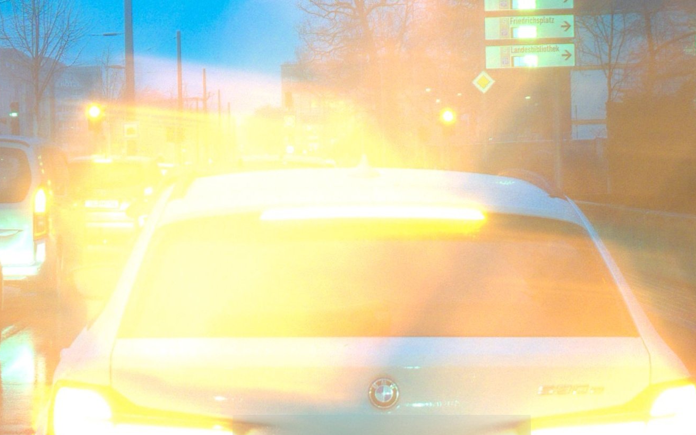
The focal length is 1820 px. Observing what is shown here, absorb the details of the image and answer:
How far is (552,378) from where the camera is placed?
13.9 feet

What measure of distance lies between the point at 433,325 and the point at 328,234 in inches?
13.3

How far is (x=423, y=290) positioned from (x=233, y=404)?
52 cm

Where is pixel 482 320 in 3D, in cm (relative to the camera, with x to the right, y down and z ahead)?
(32, 24, 431)

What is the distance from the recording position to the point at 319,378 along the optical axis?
4244mm

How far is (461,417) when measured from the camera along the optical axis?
423 cm

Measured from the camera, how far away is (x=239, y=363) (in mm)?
4276

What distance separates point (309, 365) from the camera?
4.27m

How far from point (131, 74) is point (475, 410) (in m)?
57.6

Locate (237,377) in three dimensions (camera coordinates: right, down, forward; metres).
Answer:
(-0.26, 0.37, 4.27)

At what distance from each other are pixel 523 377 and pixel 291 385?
0.54 meters

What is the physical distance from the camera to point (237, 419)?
424 cm

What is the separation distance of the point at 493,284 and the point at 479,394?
0.84 ft

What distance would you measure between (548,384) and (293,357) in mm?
594

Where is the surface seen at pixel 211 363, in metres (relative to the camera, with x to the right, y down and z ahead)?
(-0.32, 0.34, 4.28)

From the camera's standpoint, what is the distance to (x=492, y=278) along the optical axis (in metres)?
4.27

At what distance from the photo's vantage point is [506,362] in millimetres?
4257

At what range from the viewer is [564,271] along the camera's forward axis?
426 cm
